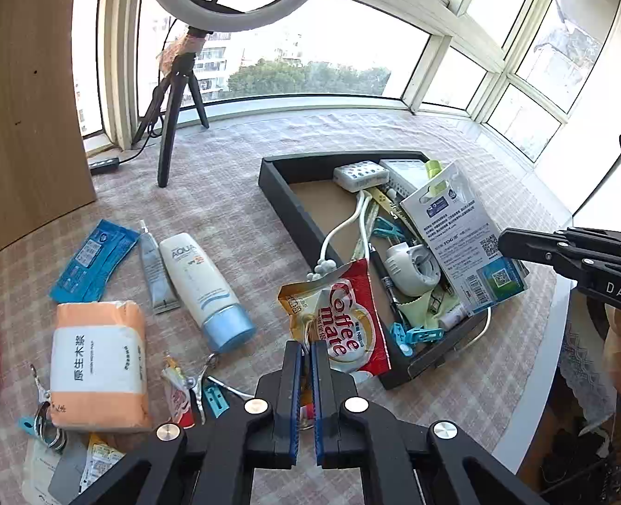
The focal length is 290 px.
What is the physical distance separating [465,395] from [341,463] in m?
0.299

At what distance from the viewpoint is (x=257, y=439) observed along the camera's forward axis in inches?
2.50

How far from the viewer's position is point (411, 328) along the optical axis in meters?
0.297

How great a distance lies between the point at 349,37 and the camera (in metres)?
0.565

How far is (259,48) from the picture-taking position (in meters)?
0.470

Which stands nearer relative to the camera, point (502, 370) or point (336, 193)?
point (502, 370)

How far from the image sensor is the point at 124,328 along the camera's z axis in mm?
187

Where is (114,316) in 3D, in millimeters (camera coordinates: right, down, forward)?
(-162, 49, 190)

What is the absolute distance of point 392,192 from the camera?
456 mm

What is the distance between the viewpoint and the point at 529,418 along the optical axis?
0.867 ft

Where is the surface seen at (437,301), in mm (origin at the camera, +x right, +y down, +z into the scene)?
(160, 59, 330)

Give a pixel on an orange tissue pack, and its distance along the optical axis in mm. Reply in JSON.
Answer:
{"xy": [98, 368], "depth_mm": 157}

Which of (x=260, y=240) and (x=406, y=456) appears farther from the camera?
(x=260, y=240)

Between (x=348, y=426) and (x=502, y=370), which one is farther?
(x=502, y=370)

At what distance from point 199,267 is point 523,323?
49.7cm

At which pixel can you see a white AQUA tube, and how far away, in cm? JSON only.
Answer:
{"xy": [200, 280], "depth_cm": 25.4}

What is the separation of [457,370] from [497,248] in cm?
17.5

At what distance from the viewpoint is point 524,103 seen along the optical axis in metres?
1.049

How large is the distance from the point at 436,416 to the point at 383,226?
265mm
